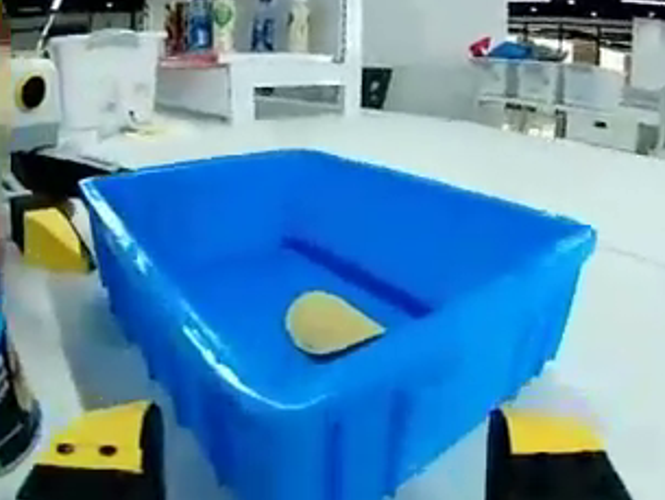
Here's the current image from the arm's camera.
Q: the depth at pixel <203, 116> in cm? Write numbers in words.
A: One hundred sixteen centimetres
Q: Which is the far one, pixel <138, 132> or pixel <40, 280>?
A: Pixel <138, 132>
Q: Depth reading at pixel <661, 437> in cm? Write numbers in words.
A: Fifteen centimetres
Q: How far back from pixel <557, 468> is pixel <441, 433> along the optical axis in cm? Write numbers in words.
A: Seven centimetres
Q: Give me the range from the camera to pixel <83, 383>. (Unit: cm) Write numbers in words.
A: Nineteen centimetres
